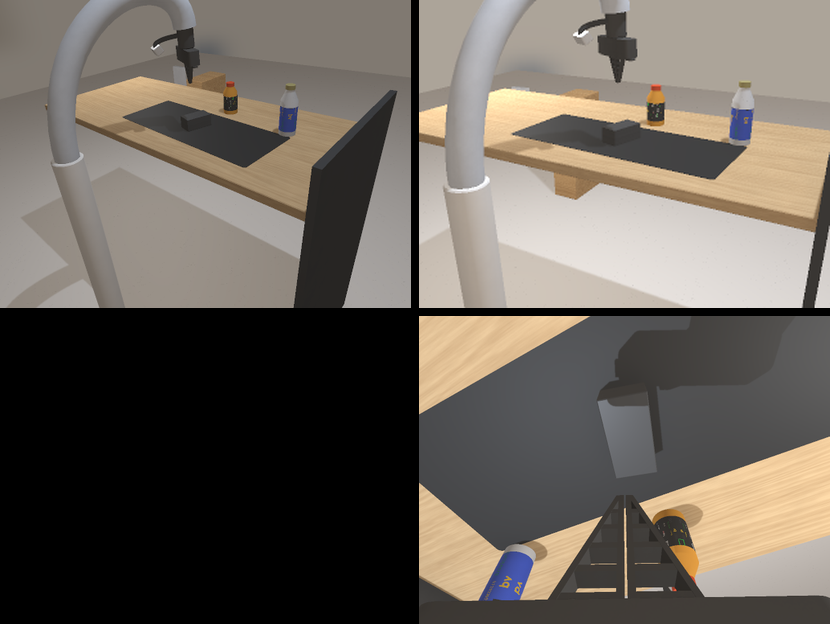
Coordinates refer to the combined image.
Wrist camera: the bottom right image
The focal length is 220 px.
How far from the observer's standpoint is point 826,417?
0.273 metres

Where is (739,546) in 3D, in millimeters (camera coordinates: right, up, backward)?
(205, -136, -400)

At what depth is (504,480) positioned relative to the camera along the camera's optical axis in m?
0.319

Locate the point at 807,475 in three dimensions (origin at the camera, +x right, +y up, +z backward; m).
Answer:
(0.261, -0.009, -0.320)

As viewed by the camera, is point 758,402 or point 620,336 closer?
point 620,336

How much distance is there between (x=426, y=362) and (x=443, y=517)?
239mm

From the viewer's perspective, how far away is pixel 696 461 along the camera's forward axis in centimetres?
30.4

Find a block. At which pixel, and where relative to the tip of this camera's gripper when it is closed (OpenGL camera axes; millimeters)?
[628,429], offset (3, 61, -98)

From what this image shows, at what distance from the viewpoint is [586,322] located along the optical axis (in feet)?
0.718

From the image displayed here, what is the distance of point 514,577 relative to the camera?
345 mm

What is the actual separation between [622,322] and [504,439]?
0.195 metres

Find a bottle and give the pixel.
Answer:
(677, 539)

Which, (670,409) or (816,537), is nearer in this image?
(670,409)

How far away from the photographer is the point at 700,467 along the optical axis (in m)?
0.309

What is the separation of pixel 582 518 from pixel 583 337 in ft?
0.824

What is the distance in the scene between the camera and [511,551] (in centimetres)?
37.8

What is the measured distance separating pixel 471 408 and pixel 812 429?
16.41 inches

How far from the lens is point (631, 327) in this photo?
0.726 ft

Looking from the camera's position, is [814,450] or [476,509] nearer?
[814,450]
